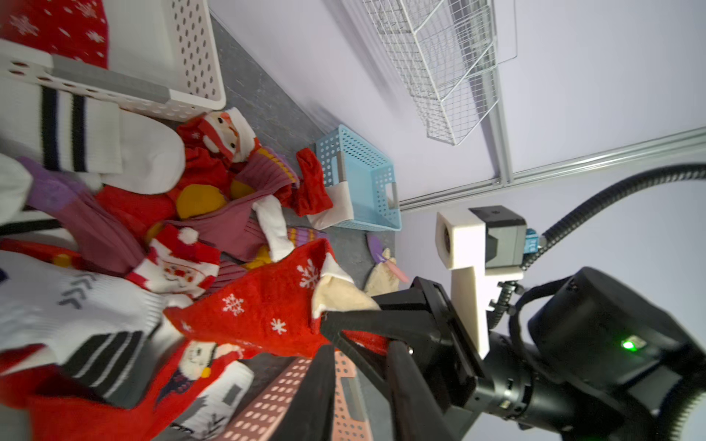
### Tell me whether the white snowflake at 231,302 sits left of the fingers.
Yes

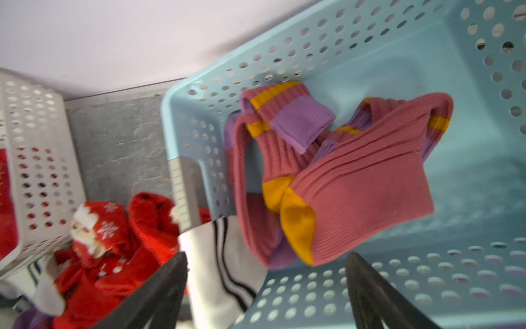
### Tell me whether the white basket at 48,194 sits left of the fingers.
Yes

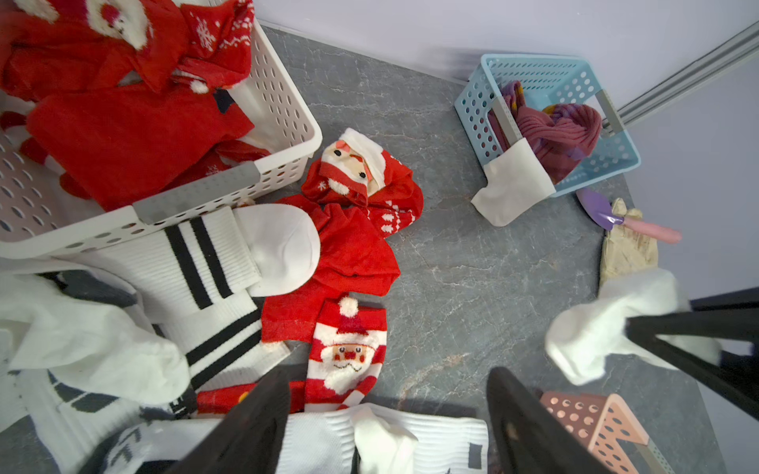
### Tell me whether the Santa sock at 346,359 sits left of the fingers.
Yes

